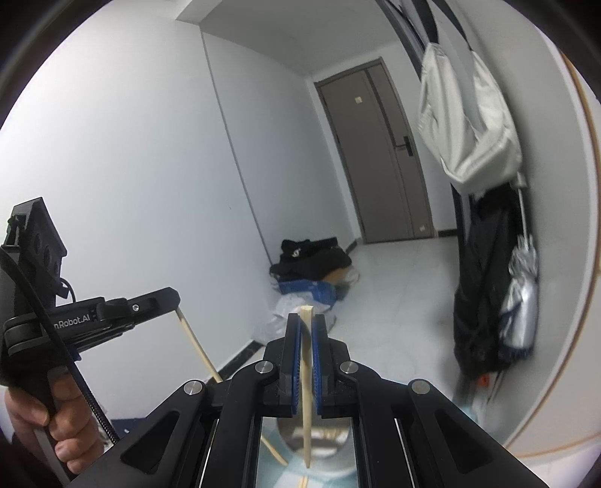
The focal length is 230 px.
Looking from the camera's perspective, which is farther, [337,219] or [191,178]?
[337,219]

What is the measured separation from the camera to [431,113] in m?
0.327

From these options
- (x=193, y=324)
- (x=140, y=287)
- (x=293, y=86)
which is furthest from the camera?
(x=293, y=86)

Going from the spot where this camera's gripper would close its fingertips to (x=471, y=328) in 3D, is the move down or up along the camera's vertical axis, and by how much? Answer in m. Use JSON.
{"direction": "down", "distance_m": 0.109}

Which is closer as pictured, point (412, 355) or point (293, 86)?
point (412, 355)

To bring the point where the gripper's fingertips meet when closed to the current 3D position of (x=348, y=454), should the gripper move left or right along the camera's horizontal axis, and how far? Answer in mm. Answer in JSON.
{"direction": "right", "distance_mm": 54}

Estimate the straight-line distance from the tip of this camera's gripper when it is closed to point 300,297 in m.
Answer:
1.327

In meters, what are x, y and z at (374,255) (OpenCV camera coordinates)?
(0.674, -0.048, 2.270)

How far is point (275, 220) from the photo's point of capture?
1.604m

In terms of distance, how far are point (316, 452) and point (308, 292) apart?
124.0cm

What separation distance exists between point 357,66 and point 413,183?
1.427 metres

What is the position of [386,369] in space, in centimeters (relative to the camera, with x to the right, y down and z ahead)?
(35.5, 49.0, 91.9)

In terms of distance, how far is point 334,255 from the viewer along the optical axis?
1.557 m

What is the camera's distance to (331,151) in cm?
236.1

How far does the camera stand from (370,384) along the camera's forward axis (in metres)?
0.066

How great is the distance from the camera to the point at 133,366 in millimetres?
748

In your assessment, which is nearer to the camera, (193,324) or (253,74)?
(193,324)

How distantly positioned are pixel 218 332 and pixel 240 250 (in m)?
0.491

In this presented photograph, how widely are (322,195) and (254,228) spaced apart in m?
0.978

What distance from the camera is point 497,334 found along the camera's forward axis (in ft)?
1.068

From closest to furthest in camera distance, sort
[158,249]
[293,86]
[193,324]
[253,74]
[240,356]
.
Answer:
[158,249] < [193,324] < [240,356] < [253,74] < [293,86]

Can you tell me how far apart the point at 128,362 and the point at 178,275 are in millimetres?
504

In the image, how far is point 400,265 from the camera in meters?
1.867

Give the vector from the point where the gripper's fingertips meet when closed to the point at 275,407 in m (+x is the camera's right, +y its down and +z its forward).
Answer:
(-0.011, 0.011, -0.066)

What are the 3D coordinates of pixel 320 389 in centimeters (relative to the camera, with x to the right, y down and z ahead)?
(0.4, 4.4, 7.1)

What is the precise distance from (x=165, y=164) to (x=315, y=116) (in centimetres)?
183.8

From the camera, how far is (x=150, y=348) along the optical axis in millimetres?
834
